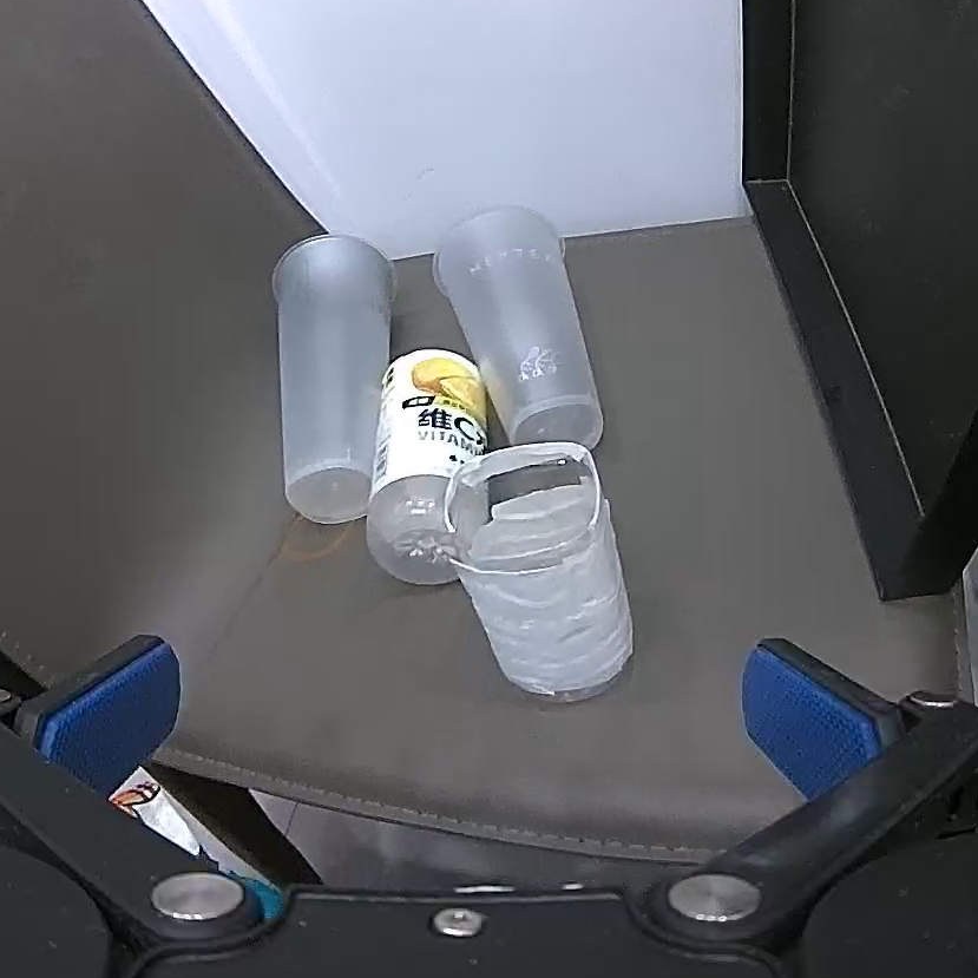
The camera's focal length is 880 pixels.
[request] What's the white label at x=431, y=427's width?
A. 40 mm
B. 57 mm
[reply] B
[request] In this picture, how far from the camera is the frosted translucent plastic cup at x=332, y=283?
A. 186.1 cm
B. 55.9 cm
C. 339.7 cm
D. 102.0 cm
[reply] B
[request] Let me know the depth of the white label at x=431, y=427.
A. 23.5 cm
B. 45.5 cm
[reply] B
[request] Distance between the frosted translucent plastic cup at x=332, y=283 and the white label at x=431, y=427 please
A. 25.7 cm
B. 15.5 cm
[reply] B
